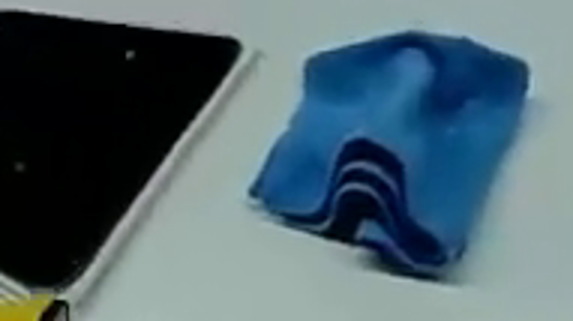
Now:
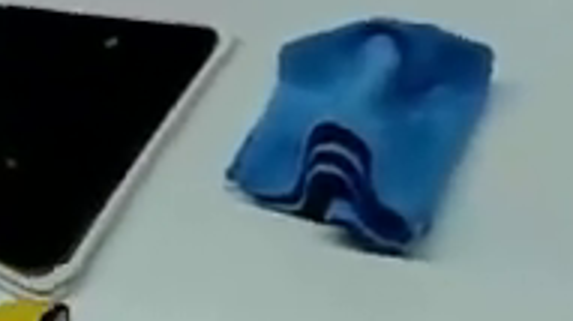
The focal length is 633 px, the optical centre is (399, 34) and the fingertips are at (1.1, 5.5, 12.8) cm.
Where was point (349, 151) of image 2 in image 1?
[382, 169]
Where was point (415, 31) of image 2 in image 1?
[448, 44]
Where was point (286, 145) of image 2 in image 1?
[313, 162]
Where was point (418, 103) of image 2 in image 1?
[452, 118]
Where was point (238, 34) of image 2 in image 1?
[260, 46]
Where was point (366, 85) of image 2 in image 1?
[399, 99]
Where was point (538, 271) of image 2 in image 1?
out of view
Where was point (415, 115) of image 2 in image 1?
[449, 131]
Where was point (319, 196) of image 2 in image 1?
[348, 216]
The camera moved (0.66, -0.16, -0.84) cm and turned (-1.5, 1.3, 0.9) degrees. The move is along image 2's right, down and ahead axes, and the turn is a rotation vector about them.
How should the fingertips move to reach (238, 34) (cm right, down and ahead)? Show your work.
Match in image 1: (260, 46)
Lens distortion: small
With the camera's turn undone = (260, 46) rotated by (1.5, -1.3, -0.9) degrees = (245, 32)
Parallax in x = 245 - 238 = 7 px, too small to triangulate
Depth by eye ≈ 31.8 cm
Right of the camera ≈ -8.3 cm
Down from the camera ≈ 0.0 cm
From the fingertips = (right, down, depth) - fingertips = (-8.3, 0.0, 31.8) - (1.1, 5.5, 12.8) = (-9.4, -5.5, 19.0) cm
Would the fingertips close on that exact spot? no
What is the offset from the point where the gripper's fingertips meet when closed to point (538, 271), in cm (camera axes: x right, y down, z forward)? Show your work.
Match in image 1: out of view, so can't triangulate
Depth by eye ≈ 19.6 cm
Right of the camera ≈ 4.6 cm
Down from the camera ≈ 7.9 cm
From the fingertips = (right, down, depth) - fingertips = (4.6, 7.9, 19.6) - (1.1, 5.5, 12.8) = (3.5, 2.4, 6.8) cm
Would the fingertips close on that exact spot? no
